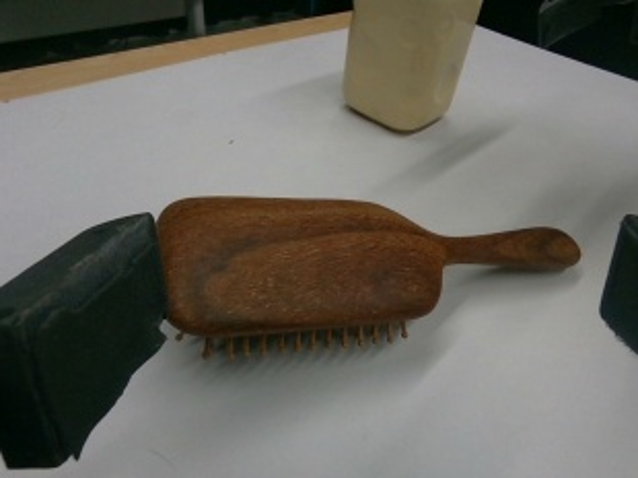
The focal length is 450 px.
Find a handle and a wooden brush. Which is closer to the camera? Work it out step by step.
Handle: at (542, 248), depth ≈ 25.8 cm
Wooden brush: at (311, 272), depth ≈ 18.8 cm
Depths: 18.8 < 25.8
Answer: wooden brush
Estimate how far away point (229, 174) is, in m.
0.308
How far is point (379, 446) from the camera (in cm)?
18.4
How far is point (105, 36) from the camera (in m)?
1.699
